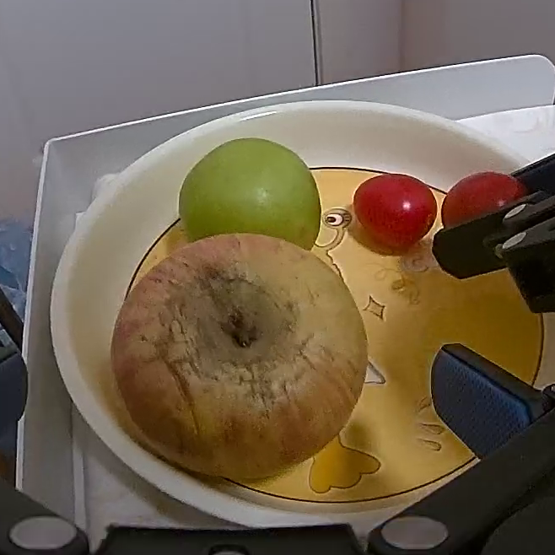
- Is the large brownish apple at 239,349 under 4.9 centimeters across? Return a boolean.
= false
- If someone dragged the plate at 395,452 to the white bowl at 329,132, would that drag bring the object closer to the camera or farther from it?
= farther
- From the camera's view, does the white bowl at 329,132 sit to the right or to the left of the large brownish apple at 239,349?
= right
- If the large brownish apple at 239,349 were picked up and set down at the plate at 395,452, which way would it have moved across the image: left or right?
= right
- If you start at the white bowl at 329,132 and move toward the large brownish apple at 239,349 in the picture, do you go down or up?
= down
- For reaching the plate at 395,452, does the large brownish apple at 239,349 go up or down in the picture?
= down
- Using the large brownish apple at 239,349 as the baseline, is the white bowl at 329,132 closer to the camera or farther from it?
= farther
